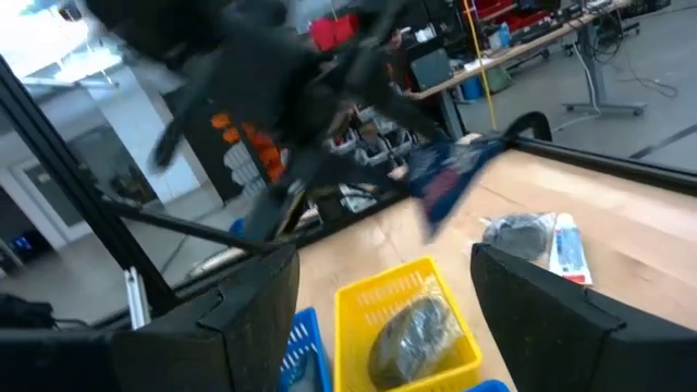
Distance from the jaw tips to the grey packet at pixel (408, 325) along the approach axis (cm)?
16.4cm
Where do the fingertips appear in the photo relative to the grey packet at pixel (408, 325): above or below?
above
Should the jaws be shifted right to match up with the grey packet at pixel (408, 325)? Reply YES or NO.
YES
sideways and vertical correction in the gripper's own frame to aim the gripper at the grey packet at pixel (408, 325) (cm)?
right: 4.3cm, down: 16.5cm
